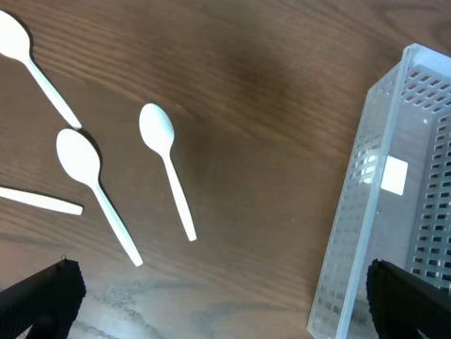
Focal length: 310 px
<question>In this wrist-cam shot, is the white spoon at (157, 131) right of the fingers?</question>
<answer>No</answer>
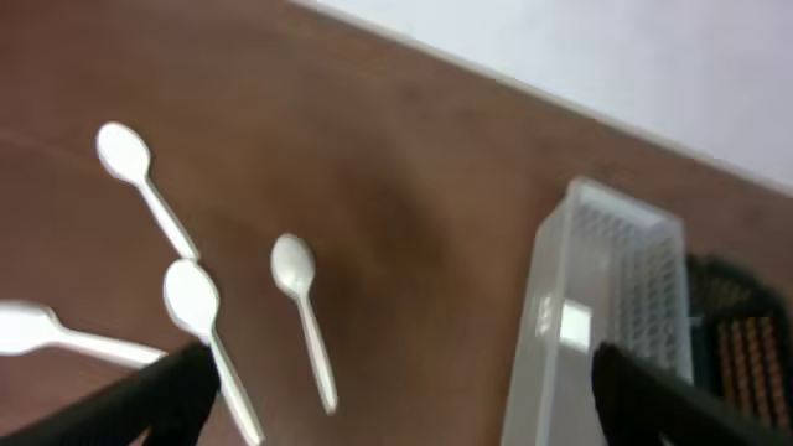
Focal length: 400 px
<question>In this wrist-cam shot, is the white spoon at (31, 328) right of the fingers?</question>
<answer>No</answer>
